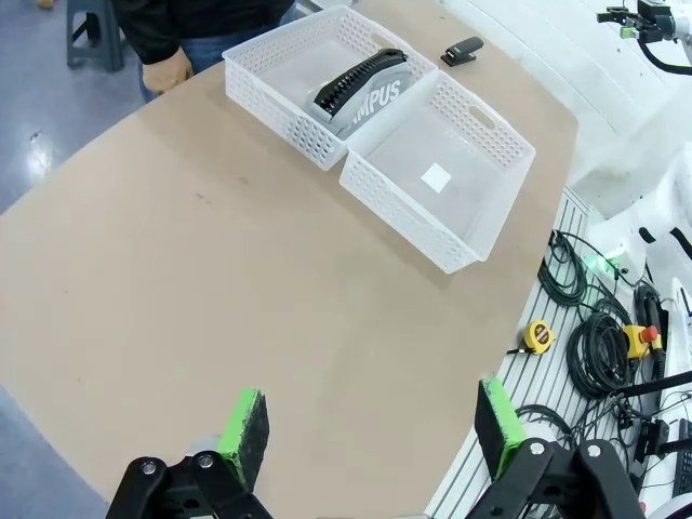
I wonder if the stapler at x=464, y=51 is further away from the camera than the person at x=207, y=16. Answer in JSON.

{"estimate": true}

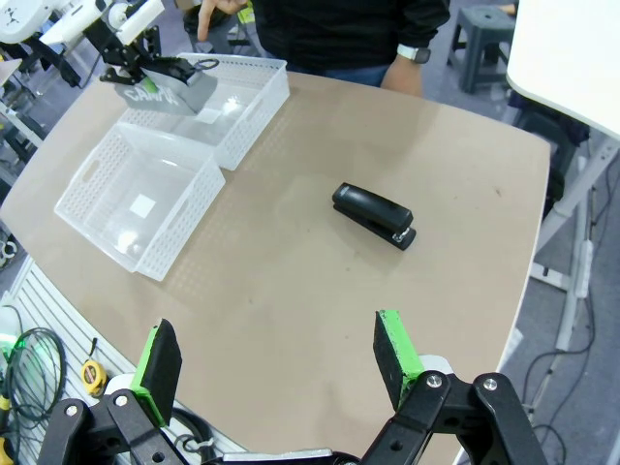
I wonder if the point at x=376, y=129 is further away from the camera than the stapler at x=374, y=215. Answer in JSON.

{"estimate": true}

